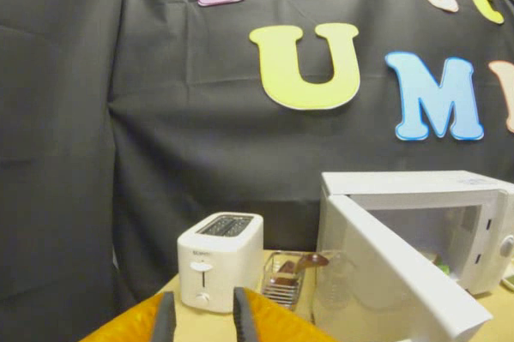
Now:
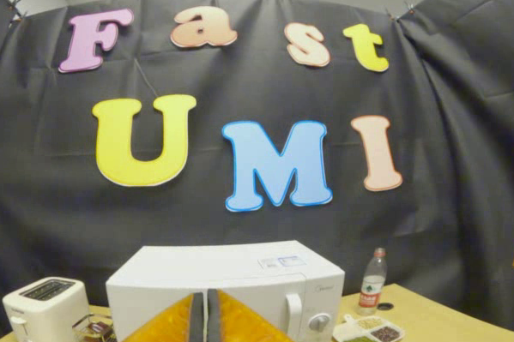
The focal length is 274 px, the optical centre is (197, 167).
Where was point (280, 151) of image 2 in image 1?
[438, 83]
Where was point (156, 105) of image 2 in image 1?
[318, 31]
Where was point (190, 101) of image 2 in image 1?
[352, 29]
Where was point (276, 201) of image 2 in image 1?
[439, 132]
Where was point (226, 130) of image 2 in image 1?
[389, 59]
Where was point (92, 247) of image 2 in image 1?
[257, 179]
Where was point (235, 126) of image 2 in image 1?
[396, 56]
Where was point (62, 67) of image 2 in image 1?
[201, 0]
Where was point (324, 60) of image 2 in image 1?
[454, 6]
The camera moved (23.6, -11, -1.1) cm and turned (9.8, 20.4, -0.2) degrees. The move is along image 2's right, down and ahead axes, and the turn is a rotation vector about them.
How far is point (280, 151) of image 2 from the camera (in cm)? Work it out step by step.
Match in image 1: (438, 83)
Lens distortion: too large to triangulate
Estimated depth: about 85.9 cm
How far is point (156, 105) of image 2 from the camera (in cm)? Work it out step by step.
Match in image 1: (318, 31)
Lens distortion: too large to triangulate
Estimated depth: about 87.2 cm
